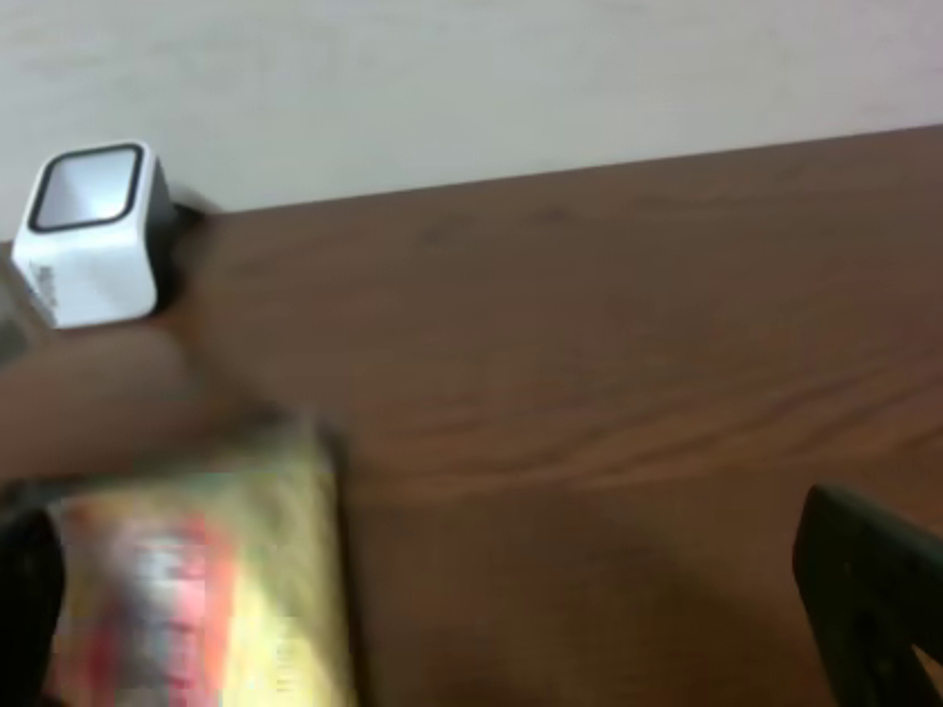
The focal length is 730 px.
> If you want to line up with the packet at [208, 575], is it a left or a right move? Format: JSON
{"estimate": "left"}
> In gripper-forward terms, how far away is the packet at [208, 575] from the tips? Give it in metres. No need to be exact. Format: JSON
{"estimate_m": 0.11}
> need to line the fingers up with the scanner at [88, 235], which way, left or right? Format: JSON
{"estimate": "left"}
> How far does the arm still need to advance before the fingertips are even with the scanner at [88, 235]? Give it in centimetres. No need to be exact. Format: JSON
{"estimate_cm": 37}
